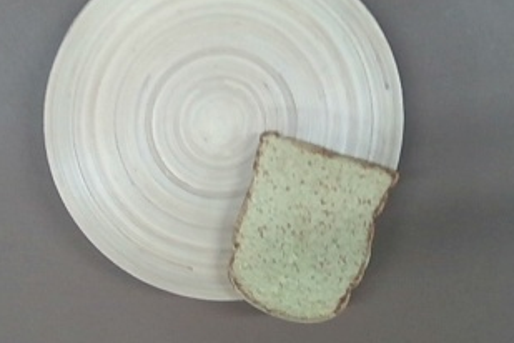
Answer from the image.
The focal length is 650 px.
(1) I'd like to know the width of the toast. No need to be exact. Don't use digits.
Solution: one hundred eleven millimetres
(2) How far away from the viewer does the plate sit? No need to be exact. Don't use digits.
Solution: five hundred seventy-two millimetres
